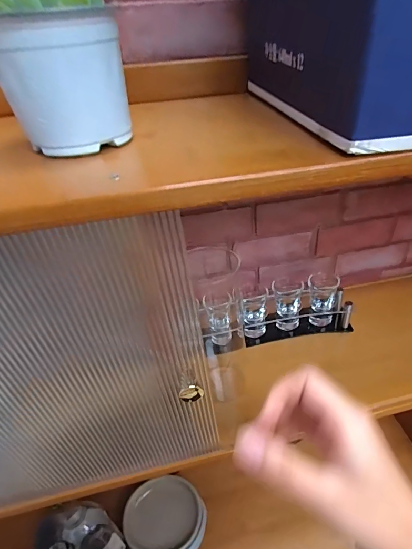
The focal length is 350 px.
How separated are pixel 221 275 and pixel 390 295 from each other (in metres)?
0.275

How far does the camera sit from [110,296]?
59.8 centimetres

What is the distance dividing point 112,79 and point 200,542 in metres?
0.695

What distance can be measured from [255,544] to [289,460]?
0.617 m

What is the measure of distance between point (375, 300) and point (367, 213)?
0.133 metres

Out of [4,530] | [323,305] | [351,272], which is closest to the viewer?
[323,305]

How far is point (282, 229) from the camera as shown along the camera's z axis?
20.40 inches

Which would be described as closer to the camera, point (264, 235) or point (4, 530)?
point (264, 235)

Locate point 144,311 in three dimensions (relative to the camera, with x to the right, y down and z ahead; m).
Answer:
(-0.104, 0.073, 0.638)

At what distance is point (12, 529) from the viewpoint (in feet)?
2.089

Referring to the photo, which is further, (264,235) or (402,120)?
(264,235)

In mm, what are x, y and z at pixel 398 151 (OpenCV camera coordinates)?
(114, -69, 213)

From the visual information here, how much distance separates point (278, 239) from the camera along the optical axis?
52.6cm

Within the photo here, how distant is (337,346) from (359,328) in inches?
2.13

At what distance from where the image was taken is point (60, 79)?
9.01 inches

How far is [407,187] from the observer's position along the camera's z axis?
0.508 metres

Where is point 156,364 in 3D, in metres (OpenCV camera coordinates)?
(-0.088, 0.171, 0.643)

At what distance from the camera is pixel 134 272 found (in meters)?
0.588

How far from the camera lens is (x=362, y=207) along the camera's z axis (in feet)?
1.694

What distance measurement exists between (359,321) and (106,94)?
416mm

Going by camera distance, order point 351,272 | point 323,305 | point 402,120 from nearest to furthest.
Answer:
point 402,120 < point 323,305 < point 351,272

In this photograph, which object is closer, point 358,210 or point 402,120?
point 402,120

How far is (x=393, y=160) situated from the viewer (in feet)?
0.695
